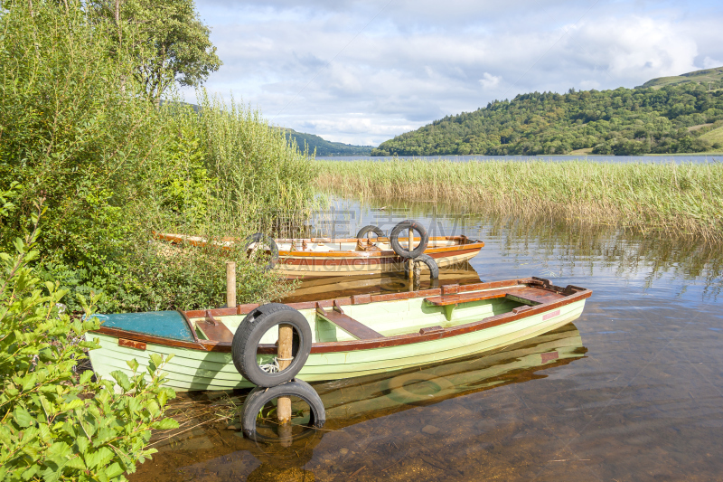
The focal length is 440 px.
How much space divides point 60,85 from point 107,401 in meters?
4.50

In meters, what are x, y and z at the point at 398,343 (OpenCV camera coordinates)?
(0.46, 1.28, 5.48)

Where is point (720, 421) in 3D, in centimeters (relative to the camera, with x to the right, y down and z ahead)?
(399, 201, 488)

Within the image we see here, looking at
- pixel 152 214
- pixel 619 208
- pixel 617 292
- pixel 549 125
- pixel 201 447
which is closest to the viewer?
pixel 201 447

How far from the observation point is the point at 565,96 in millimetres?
59875

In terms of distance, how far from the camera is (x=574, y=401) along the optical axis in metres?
5.34

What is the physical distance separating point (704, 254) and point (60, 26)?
51.1ft

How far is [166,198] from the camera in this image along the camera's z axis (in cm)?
914

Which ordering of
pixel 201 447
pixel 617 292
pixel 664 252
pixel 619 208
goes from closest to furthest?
pixel 201 447 → pixel 617 292 → pixel 664 252 → pixel 619 208

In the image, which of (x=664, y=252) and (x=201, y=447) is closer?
(x=201, y=447)

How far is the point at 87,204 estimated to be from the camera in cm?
538

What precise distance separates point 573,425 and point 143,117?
6.57 metres

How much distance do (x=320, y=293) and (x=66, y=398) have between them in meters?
7.44

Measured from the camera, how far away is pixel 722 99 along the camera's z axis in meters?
57.4

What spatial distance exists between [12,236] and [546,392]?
257 inches

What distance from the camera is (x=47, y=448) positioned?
6.32ft

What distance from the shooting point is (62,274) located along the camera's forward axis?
526cm

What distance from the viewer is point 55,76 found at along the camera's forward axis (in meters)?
5.21

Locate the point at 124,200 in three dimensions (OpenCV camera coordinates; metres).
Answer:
(-3.30, -0.57, 6.10)

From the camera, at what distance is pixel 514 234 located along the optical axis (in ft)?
52.0

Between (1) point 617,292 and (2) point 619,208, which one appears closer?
(1) point 617,292

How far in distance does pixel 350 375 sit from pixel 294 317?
1.53 metres

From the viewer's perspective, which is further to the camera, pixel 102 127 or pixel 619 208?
pixel 619 208
